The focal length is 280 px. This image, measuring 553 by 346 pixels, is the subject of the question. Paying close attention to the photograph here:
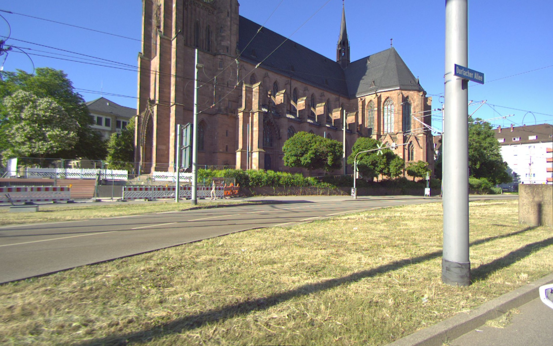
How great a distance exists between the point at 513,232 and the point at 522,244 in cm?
292

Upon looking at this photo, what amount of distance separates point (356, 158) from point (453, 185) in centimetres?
3832

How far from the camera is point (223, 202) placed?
65.3ft

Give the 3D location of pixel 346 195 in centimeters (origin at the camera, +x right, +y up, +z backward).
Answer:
(853, -250, -3546)

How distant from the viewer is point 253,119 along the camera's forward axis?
42248 millimetres

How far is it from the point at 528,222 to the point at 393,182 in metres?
34.5

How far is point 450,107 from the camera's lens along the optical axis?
13.2 feet

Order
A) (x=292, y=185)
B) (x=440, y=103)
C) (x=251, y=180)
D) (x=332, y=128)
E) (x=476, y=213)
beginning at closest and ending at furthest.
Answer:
1. (x=440, y=103)
2. (x=476, y=213)
3. (x=251, y=180)
4. (x=292, y=185)
5. (x=332, y=128)

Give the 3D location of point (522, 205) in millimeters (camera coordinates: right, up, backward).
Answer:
(9979, -1176, -11621)

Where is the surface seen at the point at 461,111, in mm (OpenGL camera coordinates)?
(2593, 867, -4016)

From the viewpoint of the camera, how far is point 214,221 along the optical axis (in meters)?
11.0

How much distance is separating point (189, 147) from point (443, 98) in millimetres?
18541

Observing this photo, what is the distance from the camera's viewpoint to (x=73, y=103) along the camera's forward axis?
1802 inches

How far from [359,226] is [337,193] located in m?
28.6

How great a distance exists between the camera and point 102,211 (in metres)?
14.0

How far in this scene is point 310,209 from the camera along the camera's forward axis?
1696 cm

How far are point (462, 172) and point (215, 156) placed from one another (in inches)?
1611

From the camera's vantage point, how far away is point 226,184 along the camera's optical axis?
3061cm

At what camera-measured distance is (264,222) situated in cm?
1116

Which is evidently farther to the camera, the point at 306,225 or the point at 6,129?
the point at 6,129

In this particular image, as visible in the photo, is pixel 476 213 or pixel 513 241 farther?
pixel 476 213

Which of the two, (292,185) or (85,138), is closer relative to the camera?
(292,185)

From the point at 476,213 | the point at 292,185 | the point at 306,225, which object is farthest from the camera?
the point at 292,185
